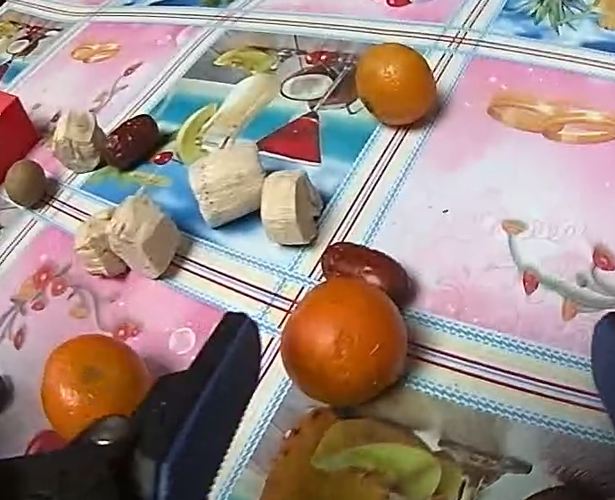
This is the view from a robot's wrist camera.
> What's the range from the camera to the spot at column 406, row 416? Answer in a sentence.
The camera sees the spot at column 406, row 416 at a depth of 14.3 cm.
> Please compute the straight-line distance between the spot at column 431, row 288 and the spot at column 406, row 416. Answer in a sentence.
Taking depth into account, the spot at column 431, row 288 and the spot at column 406, row 416 are 4.2 cm apart.
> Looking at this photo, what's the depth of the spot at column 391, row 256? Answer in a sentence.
The spot at column 391, row 256 sits 17.6 cm from the camera.
